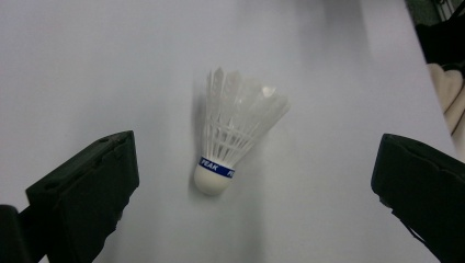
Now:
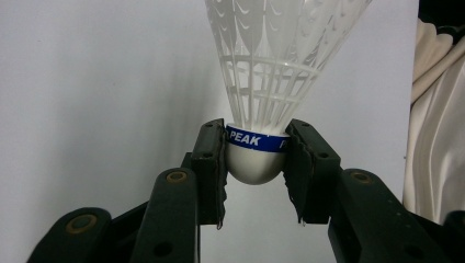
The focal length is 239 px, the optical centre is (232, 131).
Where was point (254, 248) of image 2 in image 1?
out of view
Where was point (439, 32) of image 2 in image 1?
[445, 69]
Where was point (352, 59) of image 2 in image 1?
[374, 105]
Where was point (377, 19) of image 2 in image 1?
[386, 65]
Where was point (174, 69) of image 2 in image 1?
[198, 142]
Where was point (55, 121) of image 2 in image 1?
hidden
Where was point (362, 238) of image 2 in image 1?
on the gripper
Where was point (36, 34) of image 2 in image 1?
[64, 129]
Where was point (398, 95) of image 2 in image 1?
[435, 133]
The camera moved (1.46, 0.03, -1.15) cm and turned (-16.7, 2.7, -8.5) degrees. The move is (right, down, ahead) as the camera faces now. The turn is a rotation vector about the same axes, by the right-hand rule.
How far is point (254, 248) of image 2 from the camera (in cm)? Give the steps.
Same point in image 1: out of view, so can't triangulate
Depth ≈ 19.4 cm
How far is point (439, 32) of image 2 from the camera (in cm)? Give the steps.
Same point in image 1: (445, 69)
Lens distortion: small
With the camera's turn undone = (445, 69) rotated by (16.7, -2.7, 8.5) degrees = (459, 27)
Parallax in x = 459 - 439 = 20 px
Pixels from centre = 459 - 232 = 227 px
Depth = (focal length · move right - pixels from centre · move ahead) / parallax = (239 · 1.46 - 227 · (-1.15)) / 20 = (348.94 - (-261.05)) / 20 = 609.99 / 20 = 30.5 cm
